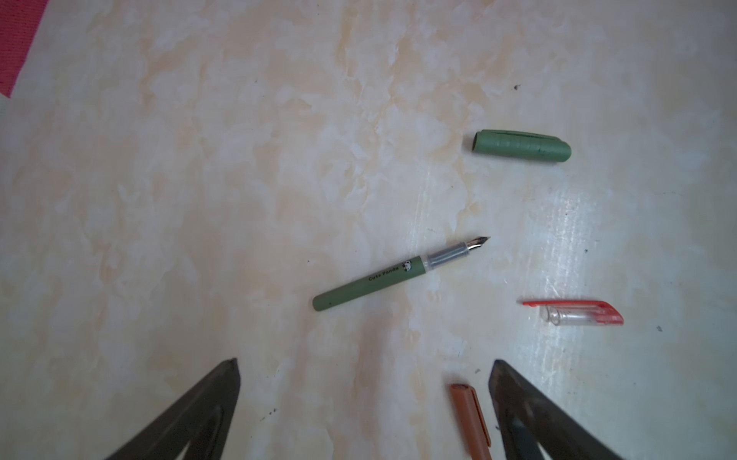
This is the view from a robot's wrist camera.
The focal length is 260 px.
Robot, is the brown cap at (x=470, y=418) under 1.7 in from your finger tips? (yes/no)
no

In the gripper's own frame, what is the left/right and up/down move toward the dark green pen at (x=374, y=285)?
right by 1.0 cm, then down by 2.5 cm

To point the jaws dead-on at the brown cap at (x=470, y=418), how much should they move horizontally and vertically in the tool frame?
right by 6.5 cm, then down by 7.6 cm

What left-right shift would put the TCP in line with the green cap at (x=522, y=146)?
right by 10.8 cm

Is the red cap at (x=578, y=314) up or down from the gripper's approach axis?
down

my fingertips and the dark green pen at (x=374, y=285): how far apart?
8.3 cm

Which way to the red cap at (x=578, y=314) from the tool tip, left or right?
right

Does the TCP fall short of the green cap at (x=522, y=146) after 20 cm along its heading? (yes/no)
no

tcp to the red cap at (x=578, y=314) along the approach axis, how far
5.4 cm

